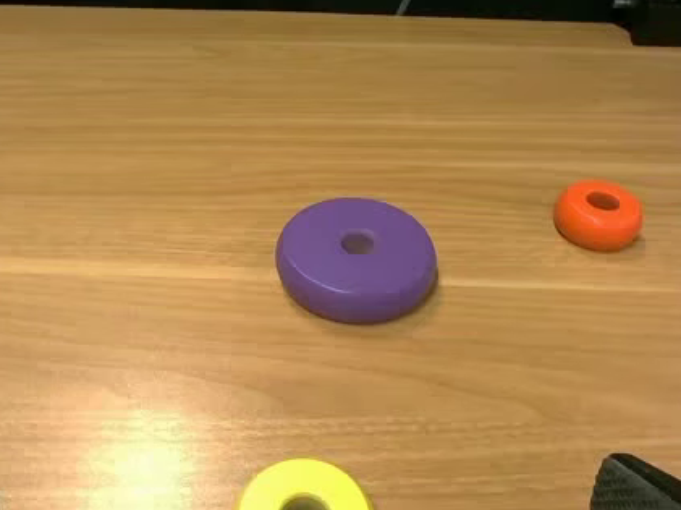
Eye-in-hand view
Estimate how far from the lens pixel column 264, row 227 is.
340 mm

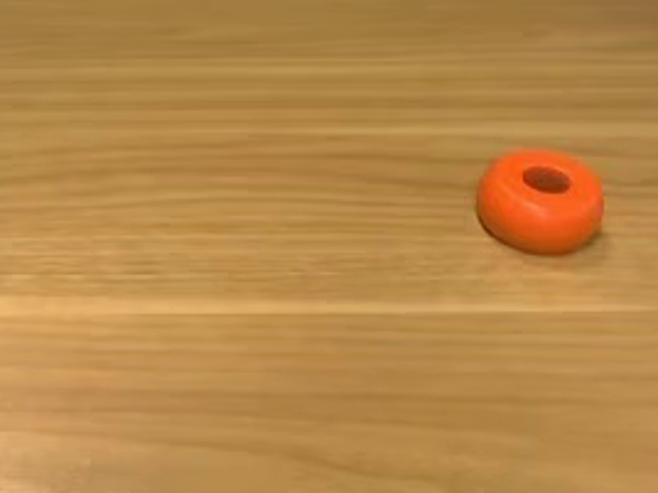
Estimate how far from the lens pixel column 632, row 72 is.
476 mm

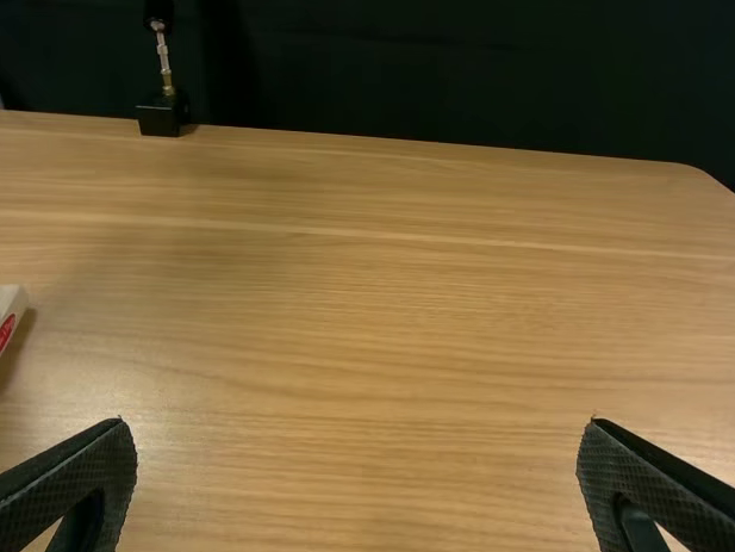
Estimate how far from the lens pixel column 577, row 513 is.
233 mm

